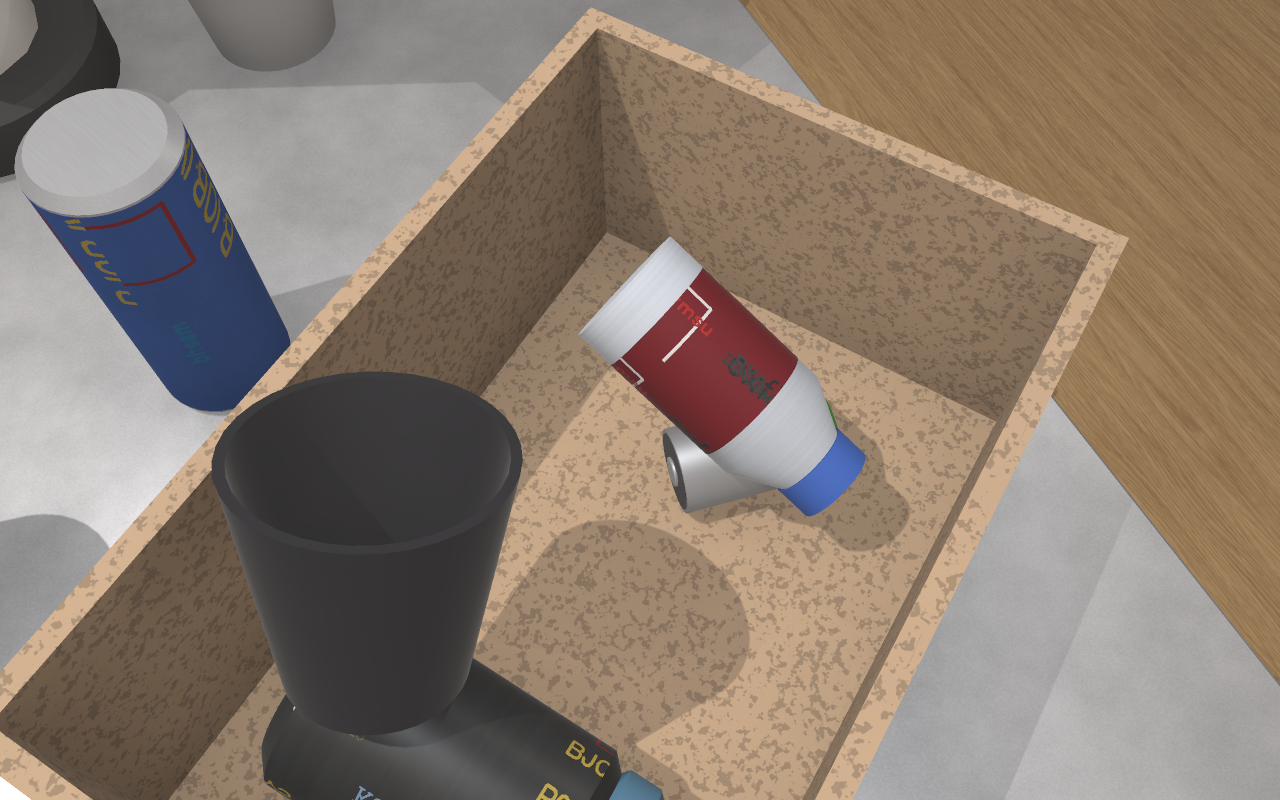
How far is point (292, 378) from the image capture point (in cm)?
33.4

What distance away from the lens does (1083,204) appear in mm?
1428

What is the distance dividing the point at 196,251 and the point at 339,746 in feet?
0.57

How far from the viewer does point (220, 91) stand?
0.55 meters

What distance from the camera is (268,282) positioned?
1.631 ft

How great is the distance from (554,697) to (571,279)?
0.18m

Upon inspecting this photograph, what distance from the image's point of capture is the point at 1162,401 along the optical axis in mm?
1290

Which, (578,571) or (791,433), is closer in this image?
(791,433)

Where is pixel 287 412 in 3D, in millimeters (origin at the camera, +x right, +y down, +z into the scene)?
(-95, 3, 308)

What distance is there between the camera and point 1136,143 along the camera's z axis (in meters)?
1.48

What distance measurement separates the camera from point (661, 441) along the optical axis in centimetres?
45.5

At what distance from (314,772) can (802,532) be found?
0.20m

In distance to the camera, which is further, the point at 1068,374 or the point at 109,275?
the point at 1068,374

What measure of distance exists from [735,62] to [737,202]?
0.15 m

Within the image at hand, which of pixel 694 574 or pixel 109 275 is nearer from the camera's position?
pixel 109 275

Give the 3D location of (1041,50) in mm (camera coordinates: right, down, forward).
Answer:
(548, -477, 1559)

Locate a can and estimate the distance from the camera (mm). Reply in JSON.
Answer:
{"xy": [153, 241], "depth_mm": 370}

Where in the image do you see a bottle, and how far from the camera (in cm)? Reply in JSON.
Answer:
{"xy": [724, 379], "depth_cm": 37.2}

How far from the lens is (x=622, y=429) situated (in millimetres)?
458
